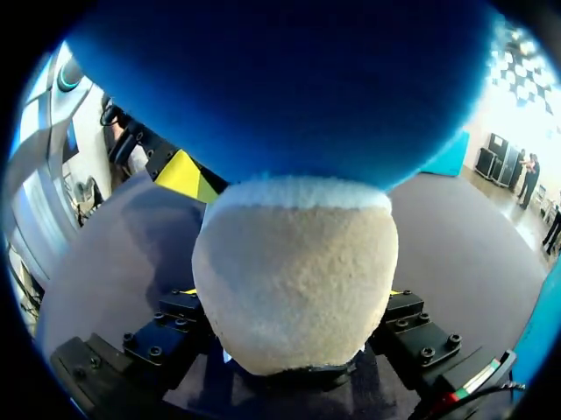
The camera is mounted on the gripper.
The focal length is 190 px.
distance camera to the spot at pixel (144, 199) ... 26.1 cm.
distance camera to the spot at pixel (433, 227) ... 20.3 cm.
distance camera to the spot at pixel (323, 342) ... 5.0 cm.
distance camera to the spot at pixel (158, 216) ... 22.1 cm.
